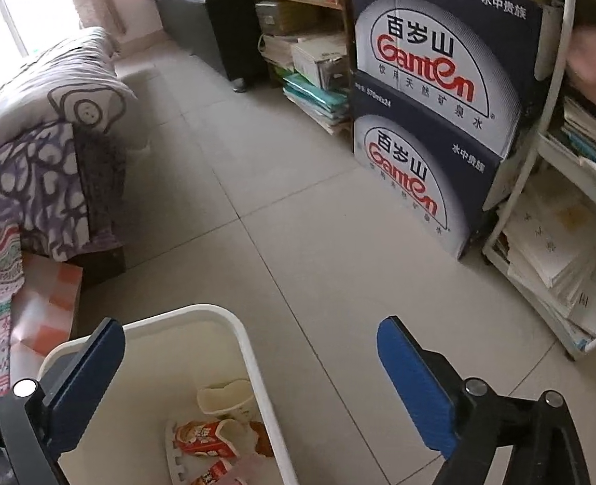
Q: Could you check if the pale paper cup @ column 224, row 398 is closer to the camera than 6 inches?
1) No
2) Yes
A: 1)
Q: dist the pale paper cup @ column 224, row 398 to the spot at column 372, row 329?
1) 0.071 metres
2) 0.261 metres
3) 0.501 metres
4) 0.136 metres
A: 2)
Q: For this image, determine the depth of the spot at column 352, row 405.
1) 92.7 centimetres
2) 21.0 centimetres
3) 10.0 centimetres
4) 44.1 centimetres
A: 4)
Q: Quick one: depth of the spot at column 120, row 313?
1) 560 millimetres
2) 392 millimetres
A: 1)
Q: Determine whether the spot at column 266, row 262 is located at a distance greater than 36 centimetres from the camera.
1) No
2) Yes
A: 2)
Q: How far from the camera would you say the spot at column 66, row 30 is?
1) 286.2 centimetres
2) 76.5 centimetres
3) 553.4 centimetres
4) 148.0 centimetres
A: 4)
